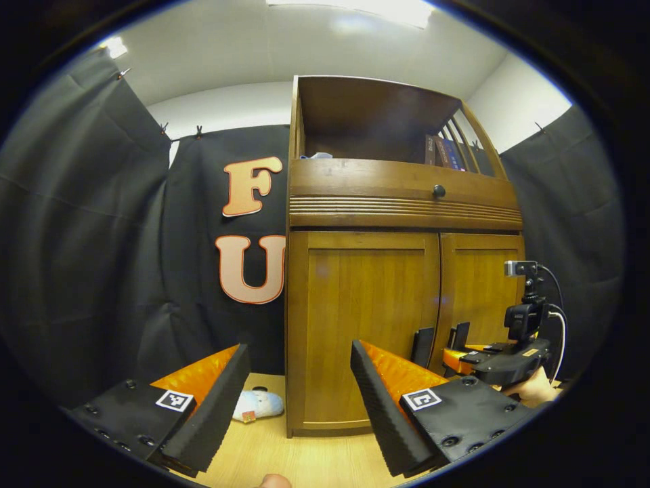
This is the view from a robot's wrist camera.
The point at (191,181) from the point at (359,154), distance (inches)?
I get 31.3 inches.
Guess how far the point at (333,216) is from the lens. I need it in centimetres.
It's roughly 36.0 centimetres from the lens.
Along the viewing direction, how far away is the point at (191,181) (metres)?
Roughly 0.868 metres.
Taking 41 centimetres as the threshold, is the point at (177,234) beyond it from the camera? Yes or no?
Yes
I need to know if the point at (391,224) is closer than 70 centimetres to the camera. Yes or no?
Yes
